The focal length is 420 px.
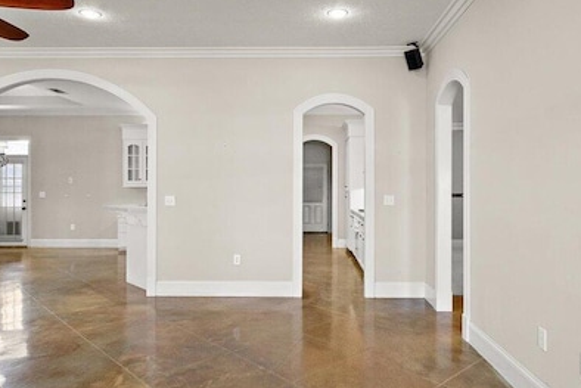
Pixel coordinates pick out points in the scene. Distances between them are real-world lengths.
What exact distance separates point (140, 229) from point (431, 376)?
4067 mm

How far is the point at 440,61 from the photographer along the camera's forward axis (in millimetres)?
4226

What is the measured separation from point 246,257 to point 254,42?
2.45 m

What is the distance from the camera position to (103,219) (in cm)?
931

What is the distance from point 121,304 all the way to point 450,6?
449 cm

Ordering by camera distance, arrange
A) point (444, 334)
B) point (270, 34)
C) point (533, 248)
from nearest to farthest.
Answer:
point (533, 248), point (444, 334), point (270, 34)

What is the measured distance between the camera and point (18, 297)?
5.14m

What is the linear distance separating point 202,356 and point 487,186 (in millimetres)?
2518

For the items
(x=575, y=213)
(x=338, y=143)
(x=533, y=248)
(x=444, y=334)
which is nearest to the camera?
(x=575, y=213)

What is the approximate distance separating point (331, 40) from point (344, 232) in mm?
5277

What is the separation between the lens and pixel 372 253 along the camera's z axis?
4.91 meters

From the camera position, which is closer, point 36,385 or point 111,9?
point 36,385

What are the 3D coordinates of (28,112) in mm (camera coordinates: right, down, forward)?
(-5597, -1751, 9291)

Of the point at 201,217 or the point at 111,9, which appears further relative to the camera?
the point at 201,217

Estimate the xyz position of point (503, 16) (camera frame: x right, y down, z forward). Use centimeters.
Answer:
(146, -121, 280)

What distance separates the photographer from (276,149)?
4.99 meters

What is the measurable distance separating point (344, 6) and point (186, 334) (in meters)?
3.21

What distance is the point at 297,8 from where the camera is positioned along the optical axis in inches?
147

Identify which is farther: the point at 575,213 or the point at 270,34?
the point at 270,34

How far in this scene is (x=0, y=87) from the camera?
5.13 m

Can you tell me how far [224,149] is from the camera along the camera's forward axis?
5.02 m

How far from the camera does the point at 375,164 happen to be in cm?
489

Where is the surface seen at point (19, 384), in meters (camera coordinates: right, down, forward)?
(-1.78, 1.25, 2.89)
